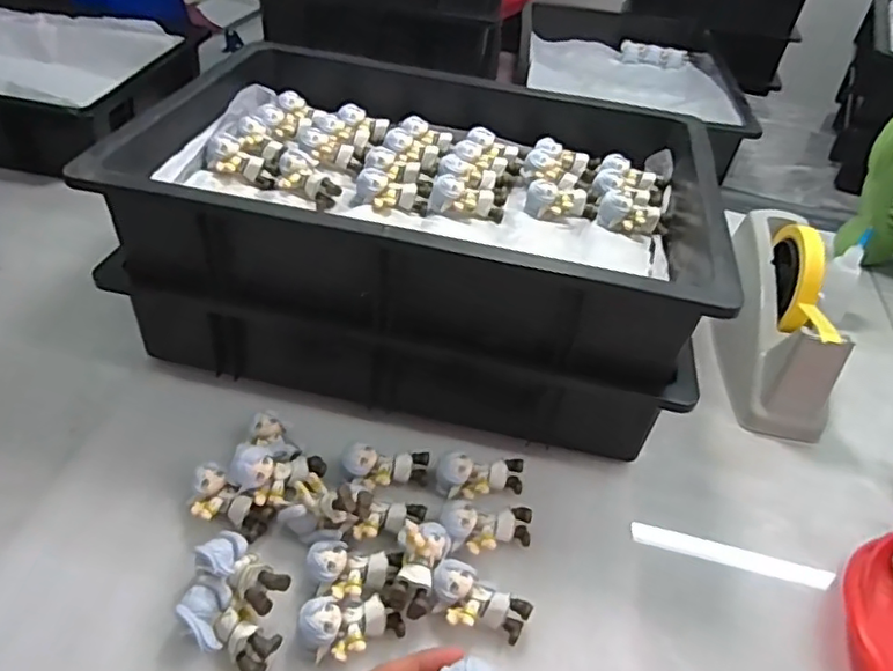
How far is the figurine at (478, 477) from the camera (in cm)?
49.0
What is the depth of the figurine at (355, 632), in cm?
40.1
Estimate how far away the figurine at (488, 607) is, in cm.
41.8
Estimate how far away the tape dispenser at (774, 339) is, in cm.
61.1
